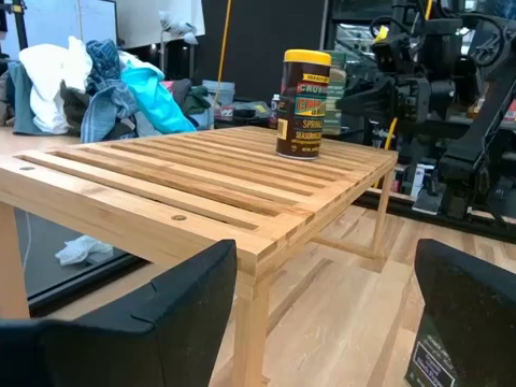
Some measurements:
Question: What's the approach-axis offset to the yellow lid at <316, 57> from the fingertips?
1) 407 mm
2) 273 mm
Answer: 2

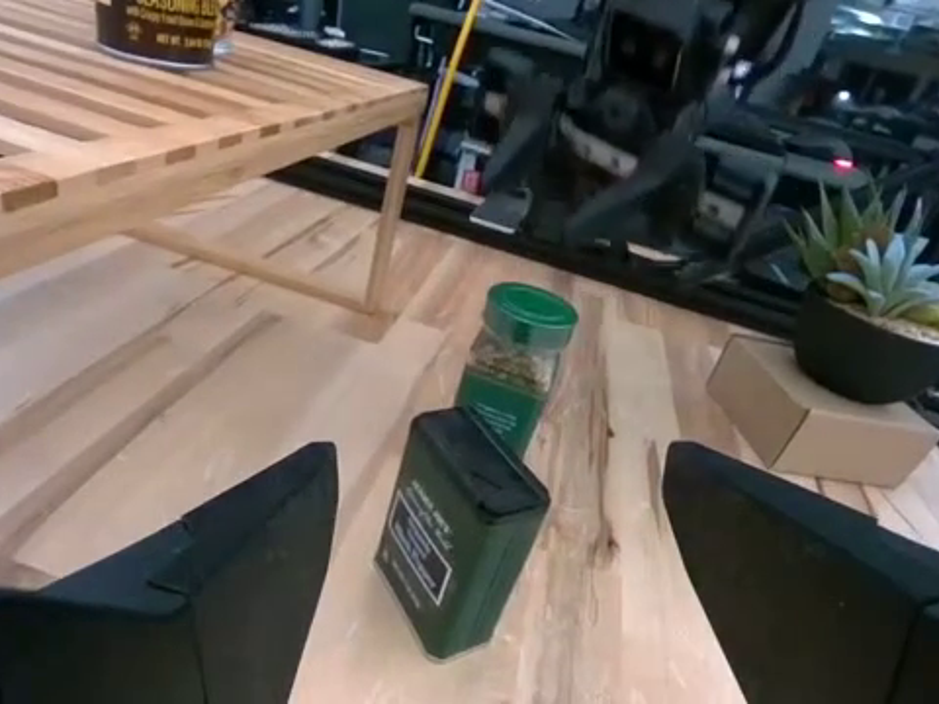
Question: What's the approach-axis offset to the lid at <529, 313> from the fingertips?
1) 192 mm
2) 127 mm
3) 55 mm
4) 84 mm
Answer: 1

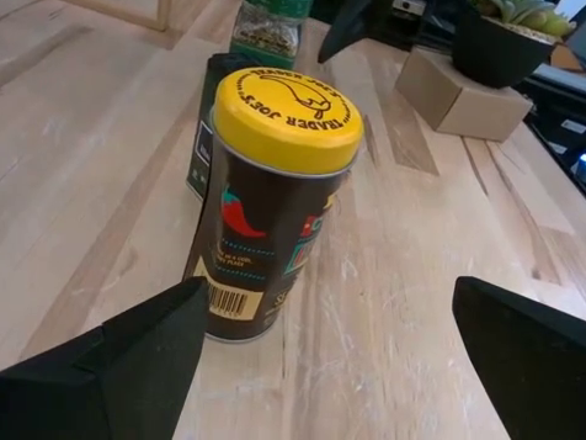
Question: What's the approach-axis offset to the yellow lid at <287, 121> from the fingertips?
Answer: 23 mm.

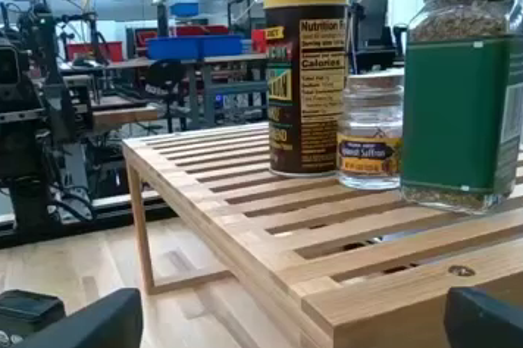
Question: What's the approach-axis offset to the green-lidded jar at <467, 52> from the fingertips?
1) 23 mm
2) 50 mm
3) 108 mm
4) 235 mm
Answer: 3

